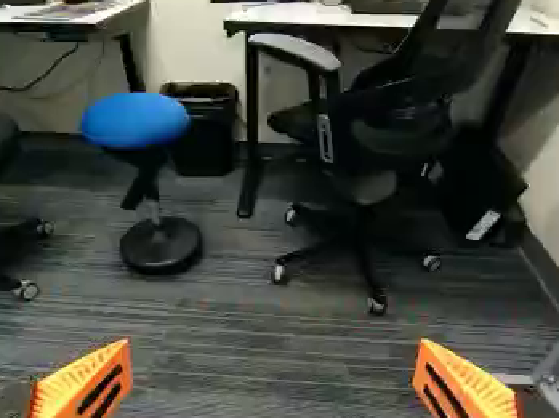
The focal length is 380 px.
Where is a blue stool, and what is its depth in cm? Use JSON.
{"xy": [136, 125], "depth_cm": 109.1}
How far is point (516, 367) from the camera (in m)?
1.17
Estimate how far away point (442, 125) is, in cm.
112.9
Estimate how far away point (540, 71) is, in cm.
153.7
